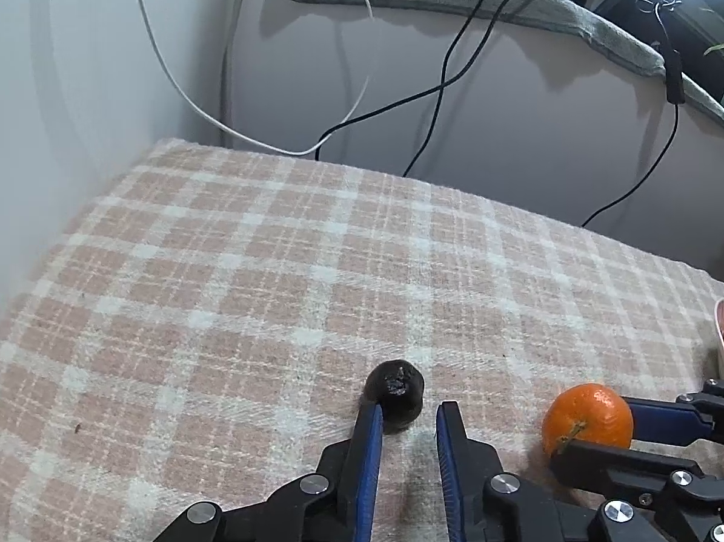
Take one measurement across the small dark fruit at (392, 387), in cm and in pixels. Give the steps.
Real size ≈ 2.3 cm
Edges: (377, 365), (415, 419)
Apparent size = √((415 - 377)² + (419 - 365)²) = 66 px
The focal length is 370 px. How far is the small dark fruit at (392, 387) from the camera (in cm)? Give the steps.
Distance from the camera = focal length · real size / apparent size = 370 · 2.3 / 66 = 12.9 cm
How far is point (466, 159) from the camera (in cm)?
41.3
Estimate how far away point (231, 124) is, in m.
0.365
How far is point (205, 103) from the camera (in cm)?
30.5
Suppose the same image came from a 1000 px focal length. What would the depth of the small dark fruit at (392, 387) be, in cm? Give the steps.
Distance from the camera = focal length · real size / apparent size = 1000 · 2.3 / 66 = 34.8 cm
